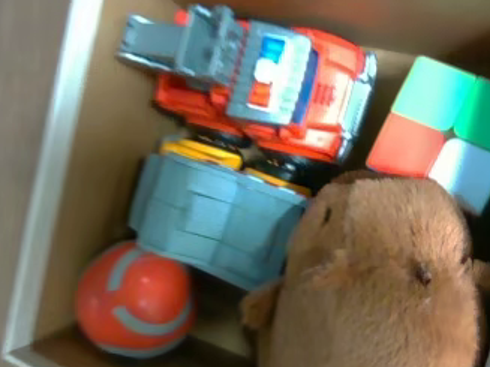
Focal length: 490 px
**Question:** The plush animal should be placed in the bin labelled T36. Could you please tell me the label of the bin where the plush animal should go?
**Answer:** Bin T36

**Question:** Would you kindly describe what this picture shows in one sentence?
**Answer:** The picture shows a box holding a red and grey toy truck, a grey toy with yellow parts, a red ball with grey stripes, a brown plush animal and a block with green, red and white squares.

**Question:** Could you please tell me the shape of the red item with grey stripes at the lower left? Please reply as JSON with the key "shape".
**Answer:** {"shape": "round"}

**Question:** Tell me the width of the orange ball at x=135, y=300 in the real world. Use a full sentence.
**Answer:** The orange ball at x=135, y=300 has a width of 0.057 meters.

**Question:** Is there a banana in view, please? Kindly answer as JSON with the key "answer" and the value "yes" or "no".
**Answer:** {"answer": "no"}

